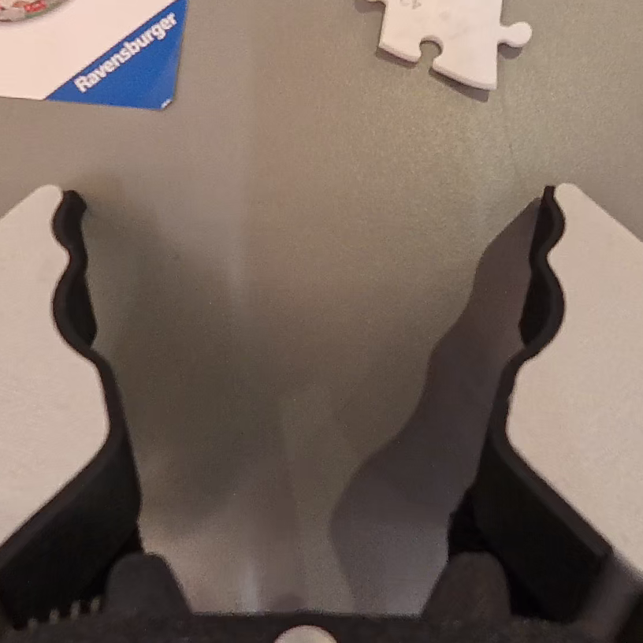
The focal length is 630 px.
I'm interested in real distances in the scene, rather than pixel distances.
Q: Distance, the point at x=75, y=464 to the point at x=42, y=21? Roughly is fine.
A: 11 centimetres
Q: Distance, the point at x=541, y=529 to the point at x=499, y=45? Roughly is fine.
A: 11 centimetres
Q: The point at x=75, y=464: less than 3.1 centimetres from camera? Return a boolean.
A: False
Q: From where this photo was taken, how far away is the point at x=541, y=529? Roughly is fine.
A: 7 centimetres
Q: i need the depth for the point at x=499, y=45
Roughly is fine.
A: 14 centimetres
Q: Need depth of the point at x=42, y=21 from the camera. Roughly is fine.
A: 14 centimetres
